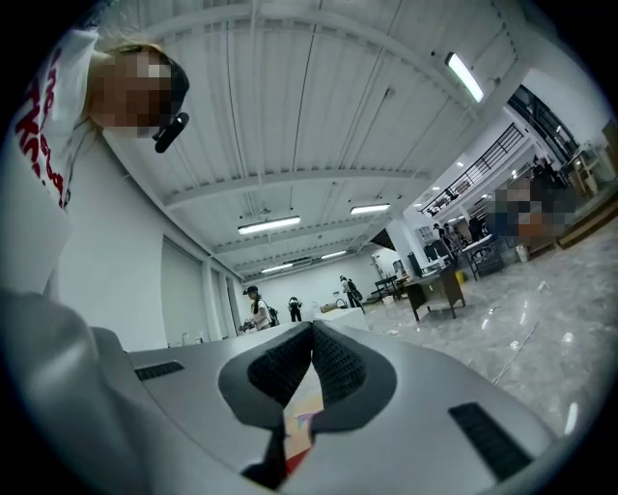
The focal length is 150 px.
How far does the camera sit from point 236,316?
410.6cm

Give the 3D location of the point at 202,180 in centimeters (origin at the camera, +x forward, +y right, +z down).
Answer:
(166.4, -156.2, -99.1)

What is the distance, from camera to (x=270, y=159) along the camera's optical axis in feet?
5.92

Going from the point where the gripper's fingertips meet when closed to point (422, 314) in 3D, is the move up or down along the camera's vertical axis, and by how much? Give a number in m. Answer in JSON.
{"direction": "down", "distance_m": 1.226}

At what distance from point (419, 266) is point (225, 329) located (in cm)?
627.7

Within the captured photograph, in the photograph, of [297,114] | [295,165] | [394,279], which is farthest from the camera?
[394,279]

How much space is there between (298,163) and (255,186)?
73.8cm

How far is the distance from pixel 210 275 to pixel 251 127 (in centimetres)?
333.1

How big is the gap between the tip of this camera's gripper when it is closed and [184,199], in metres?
2.49

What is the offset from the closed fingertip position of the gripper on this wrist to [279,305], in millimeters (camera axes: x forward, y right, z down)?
(4595, -1104, 1842)

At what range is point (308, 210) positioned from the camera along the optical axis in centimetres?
330.1

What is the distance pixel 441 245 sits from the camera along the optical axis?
3606 mm

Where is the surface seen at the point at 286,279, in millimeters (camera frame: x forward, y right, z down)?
(5009, -912, 1046)

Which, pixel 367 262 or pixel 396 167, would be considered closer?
pixel 396 167

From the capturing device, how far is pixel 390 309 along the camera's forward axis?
12.443 feet

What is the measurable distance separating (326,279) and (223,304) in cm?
341.1

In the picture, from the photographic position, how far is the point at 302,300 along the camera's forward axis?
188.71 inches

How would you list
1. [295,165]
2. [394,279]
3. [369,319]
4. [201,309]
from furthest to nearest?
[394,279] > [369,319] > [201,309] > [295,165]

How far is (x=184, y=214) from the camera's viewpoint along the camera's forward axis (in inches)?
79.61

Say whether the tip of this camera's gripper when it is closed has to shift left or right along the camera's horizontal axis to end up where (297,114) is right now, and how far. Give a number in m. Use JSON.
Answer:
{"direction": "left", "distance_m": 0.161}

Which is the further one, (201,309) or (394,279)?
(394,279)

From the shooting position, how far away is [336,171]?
2.32 m

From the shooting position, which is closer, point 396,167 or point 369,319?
point 396,167

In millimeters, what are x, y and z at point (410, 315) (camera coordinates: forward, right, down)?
(2629, 2115, 1408)

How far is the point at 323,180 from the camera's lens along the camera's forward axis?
2249 mm

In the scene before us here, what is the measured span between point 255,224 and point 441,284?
3.23 meters

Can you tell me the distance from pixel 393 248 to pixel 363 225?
1.45 m
